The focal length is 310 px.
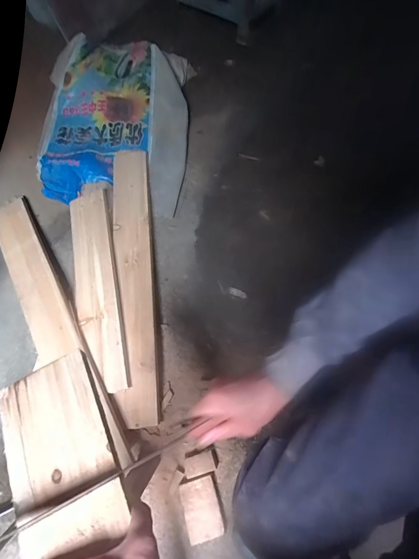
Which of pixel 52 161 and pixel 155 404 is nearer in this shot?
pixel 155 404

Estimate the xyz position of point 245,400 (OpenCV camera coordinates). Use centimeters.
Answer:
(4.5, 15.3, 39.2)

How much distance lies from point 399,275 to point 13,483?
1.730 feet

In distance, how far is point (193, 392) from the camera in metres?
0.85

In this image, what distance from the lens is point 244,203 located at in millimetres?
1066

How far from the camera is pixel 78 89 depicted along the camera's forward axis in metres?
1.24

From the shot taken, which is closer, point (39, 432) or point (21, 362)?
point (39, 432)

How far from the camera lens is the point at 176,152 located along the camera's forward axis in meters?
1.11

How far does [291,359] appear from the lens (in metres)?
0.40

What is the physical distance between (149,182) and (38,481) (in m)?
0.94

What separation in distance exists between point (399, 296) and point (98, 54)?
5.028 feet

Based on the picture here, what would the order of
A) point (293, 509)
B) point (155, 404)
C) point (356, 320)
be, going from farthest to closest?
1. point (155, 404)
2. point (356, 320)
3. point (293, 509)

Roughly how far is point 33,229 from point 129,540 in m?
0.96

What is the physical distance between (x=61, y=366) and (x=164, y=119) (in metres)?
0.98

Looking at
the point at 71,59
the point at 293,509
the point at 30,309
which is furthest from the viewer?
the point at 71,59

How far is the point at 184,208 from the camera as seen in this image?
41.65 inches

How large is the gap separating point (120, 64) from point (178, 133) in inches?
18.29

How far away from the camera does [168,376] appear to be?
869 millimetres

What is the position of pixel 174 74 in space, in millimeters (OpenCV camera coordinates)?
(-140, -809, 1227)

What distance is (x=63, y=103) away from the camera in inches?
48.98

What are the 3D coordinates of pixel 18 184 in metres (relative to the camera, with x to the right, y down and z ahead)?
(-0.693, -0.346, 1.128)

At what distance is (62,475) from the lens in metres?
0.37

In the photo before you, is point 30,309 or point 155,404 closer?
point 155,404
